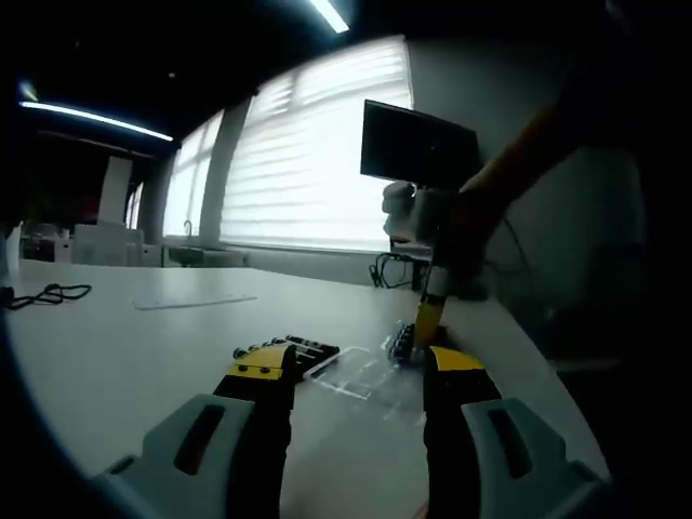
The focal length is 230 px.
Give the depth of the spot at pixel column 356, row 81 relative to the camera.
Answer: ~1.503 m
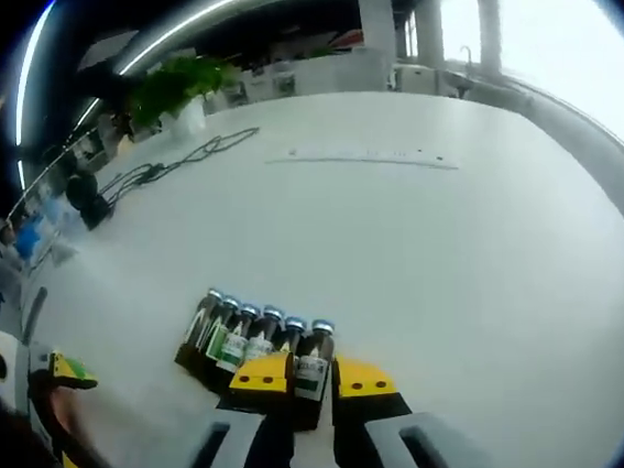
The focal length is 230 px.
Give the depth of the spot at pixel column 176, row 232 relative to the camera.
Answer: ~0.266 m
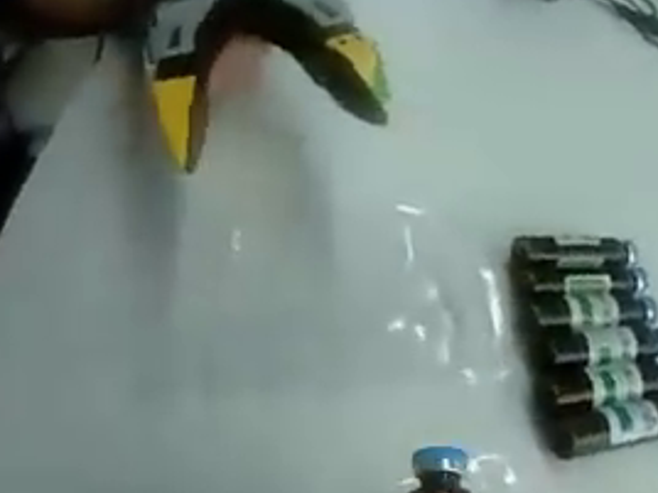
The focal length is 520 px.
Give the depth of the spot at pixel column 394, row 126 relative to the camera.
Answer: ~0.315 m
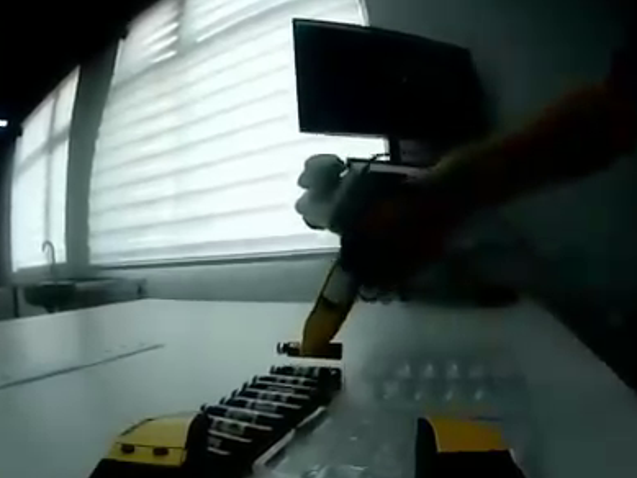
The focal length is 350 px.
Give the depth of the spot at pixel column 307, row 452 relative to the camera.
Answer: ~0.183 m
